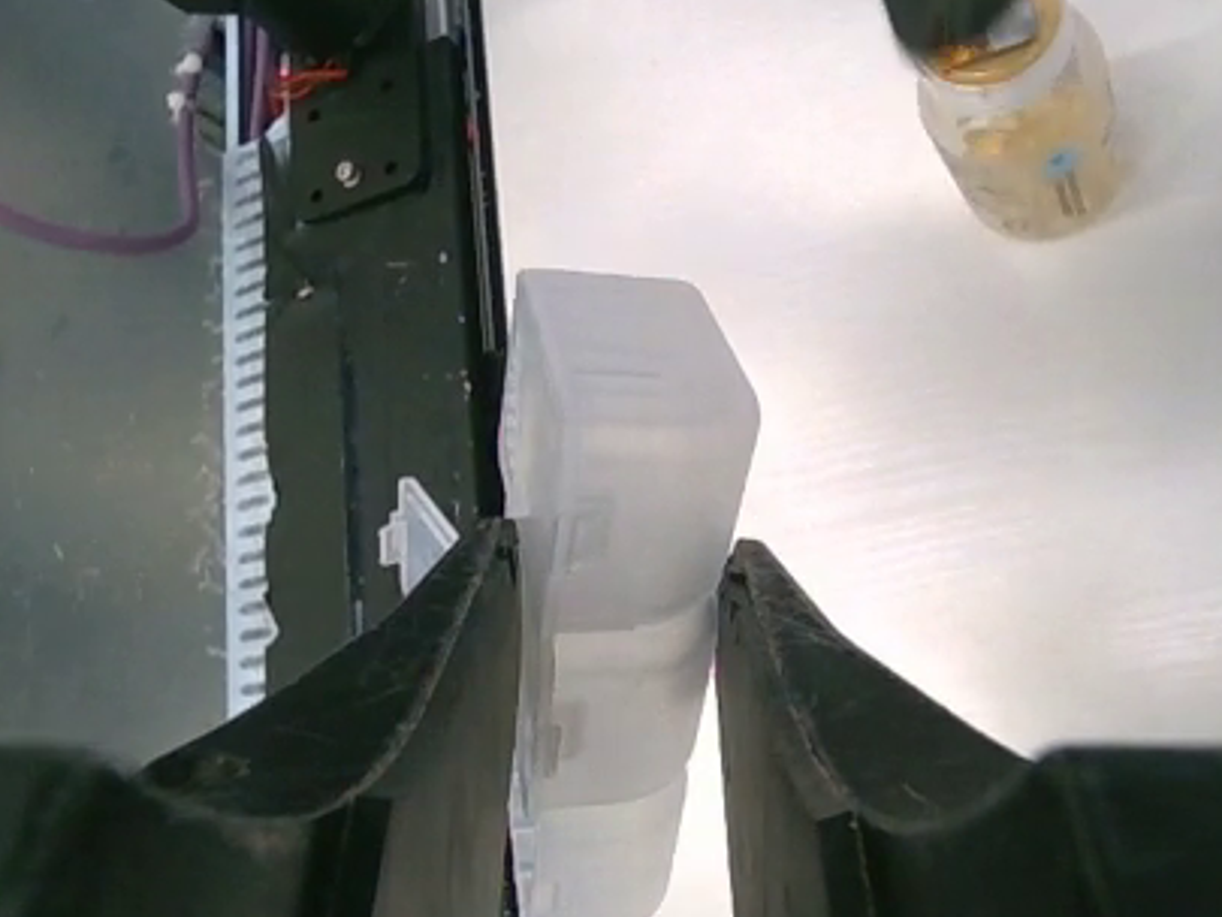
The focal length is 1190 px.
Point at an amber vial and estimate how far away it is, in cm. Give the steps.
Location: (1015, 116)
Edges: (951, 170), (1105, 70)
Size in pixels = √((1105 − 951)² + (170 − 70)²) = 184 px
True size ≈ 4.7 cm
Distance = focal length × true size / size in pixels = 1190 × 4.7 / 184 = 30.4 cm
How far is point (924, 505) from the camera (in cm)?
37.0
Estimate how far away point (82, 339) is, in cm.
56.8
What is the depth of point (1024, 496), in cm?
35.7
